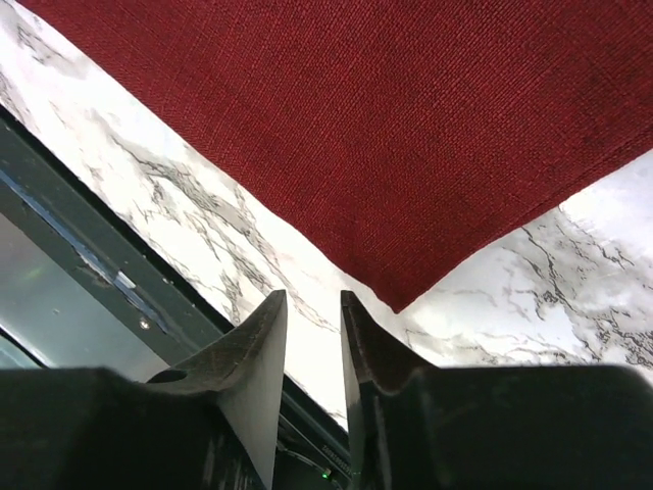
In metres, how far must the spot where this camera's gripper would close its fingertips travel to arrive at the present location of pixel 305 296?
0.06

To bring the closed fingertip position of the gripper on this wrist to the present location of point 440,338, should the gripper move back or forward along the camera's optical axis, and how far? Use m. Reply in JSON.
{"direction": "forward", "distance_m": 0.032}

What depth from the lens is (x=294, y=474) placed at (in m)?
0.31

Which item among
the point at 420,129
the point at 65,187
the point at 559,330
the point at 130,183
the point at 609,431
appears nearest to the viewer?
the point at 609,431

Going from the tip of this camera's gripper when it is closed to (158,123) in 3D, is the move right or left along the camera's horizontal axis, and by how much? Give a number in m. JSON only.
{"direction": "left", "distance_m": 0.072}

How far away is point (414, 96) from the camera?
0.12m

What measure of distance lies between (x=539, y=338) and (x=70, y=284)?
0.39m

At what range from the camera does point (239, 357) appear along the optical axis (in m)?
0.09

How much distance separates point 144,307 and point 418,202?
0.881ft

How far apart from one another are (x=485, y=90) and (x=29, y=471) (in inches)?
4.54

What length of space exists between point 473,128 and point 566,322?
0.272ft

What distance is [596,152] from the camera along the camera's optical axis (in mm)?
103

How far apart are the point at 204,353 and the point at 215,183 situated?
0.380 feet

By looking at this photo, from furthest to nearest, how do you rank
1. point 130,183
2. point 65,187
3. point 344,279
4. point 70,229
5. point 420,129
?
1. point 70,229
2. point 65,187
3. point 130,183
4. point 344,279
5. point 420,129

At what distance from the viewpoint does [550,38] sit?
93mm

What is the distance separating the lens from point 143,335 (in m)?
0.35

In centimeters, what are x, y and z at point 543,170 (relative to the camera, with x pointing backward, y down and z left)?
(-11.1, -2.1, -6.0)

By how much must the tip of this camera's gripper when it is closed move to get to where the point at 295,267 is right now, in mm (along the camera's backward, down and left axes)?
(-51, -9, 11)

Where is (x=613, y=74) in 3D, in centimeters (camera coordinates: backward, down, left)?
(-9.2, -4.0, -6.6)

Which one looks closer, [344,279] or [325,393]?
[344,279]

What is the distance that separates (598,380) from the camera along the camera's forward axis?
0.03 metres

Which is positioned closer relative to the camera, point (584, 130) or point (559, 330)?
point (584, 130)

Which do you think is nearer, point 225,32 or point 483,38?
point 483,38

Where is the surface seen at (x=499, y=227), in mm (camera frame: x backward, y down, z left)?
(-126, -6, -54)

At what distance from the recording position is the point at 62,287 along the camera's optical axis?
38.7cm

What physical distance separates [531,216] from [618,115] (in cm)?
3.7

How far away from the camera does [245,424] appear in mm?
78
